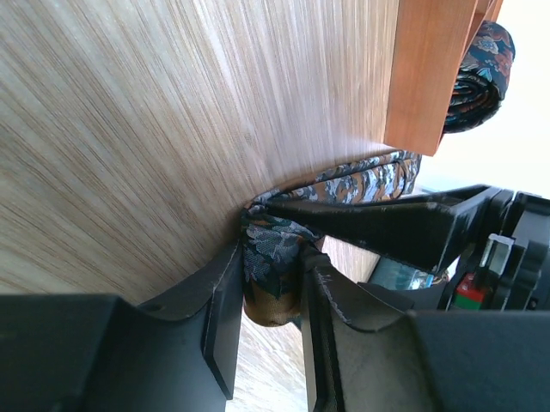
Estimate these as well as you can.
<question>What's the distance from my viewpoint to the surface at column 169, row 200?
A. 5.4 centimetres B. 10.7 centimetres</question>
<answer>B.</answer>
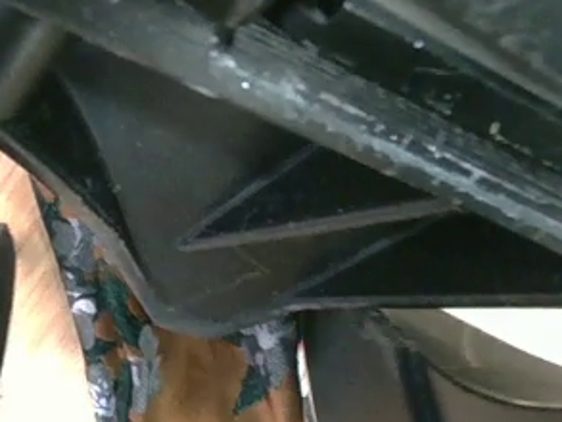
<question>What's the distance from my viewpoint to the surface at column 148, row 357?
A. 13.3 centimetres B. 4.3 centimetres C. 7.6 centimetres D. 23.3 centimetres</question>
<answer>A.</answer>
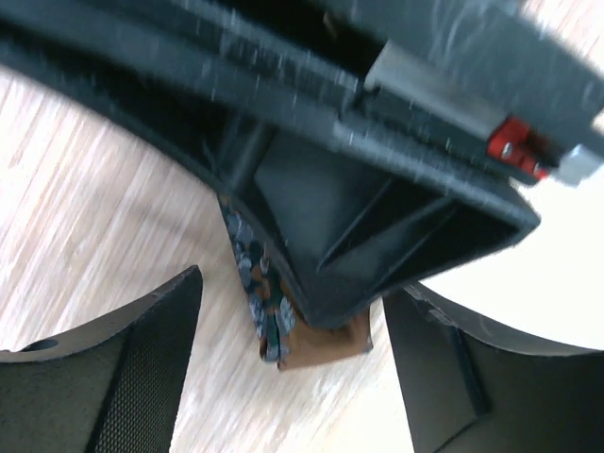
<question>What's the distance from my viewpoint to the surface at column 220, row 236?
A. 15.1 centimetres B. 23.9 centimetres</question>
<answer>A.</answer>
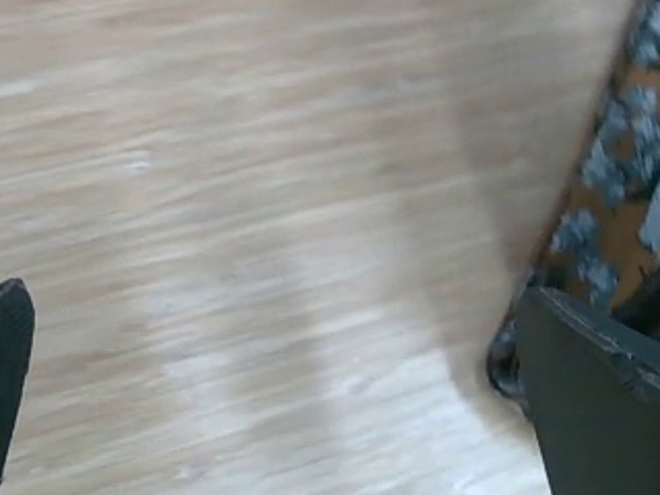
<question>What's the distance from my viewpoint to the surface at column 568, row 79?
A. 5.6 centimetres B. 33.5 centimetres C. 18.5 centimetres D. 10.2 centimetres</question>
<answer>B.</answer>
